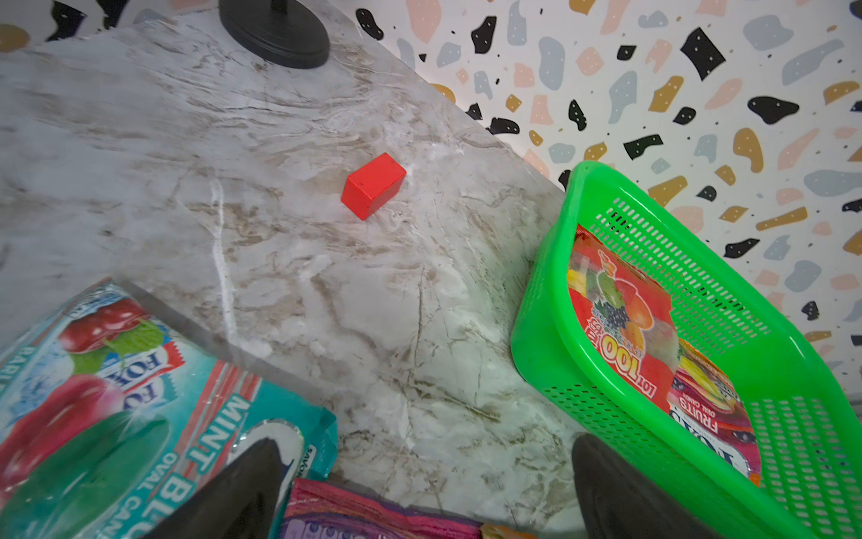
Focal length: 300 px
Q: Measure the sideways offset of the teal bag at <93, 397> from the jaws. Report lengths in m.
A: Left by 0.144 m.
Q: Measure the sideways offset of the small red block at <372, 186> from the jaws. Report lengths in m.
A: Left by 0.045 m.
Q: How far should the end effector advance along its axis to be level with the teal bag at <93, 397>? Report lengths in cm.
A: 3.3 cm.
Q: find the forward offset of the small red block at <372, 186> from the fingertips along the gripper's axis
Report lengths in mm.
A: 202 mm.
